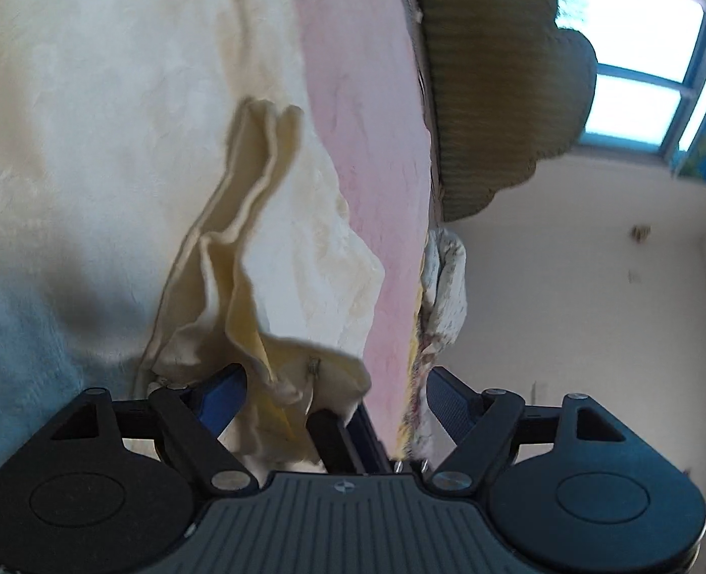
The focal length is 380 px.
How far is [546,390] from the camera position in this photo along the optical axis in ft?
6.904

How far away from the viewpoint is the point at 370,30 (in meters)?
0.340

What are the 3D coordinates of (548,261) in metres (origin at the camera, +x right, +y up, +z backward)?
(1.382, 0.178, -2.424)

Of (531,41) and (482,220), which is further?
(482,220)

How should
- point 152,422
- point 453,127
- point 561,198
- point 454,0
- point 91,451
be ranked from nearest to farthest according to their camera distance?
point 91,451 < point 152,422 < point 454,0 < point 453,127 < point 561,198

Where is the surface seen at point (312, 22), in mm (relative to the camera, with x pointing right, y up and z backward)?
(-26, 176, -207)

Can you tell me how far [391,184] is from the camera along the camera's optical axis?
49.3cm

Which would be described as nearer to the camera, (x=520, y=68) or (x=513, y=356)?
(x=520, y=68)

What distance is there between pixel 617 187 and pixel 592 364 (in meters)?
1.164

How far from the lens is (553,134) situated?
1706 millimetres

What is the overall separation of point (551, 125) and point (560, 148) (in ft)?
0.638

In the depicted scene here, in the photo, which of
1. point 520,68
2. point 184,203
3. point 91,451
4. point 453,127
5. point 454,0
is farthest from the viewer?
point 453,127

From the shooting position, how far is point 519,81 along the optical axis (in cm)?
144.8

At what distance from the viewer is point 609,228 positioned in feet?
7.673

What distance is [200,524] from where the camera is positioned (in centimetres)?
5.0

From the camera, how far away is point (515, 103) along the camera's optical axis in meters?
1.572

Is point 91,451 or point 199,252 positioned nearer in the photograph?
point 91,451

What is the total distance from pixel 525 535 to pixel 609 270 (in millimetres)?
2887

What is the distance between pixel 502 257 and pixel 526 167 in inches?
28.76

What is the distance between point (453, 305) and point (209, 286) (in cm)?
124.6

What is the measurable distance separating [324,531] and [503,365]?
2.427 meters

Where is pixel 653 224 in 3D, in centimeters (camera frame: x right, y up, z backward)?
(226.0, 46.2, -215.8)

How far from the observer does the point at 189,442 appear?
0.231 ft
